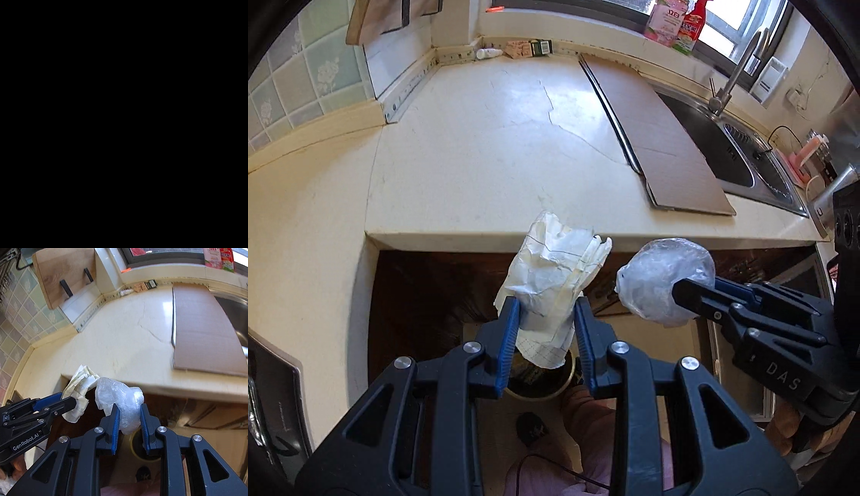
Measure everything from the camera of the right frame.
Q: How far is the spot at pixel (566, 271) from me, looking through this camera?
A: Approximately 12.4 cm.
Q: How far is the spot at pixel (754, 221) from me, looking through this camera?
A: Approximately 30.4 cm.
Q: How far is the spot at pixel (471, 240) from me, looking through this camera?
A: Approximately 22.9 cm.
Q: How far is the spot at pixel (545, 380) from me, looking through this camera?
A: Approximately 75.5 cm.
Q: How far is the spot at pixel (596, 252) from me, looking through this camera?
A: Approximately 13.2 cm.
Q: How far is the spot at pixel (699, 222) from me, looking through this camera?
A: Approximately 26.9 cm.
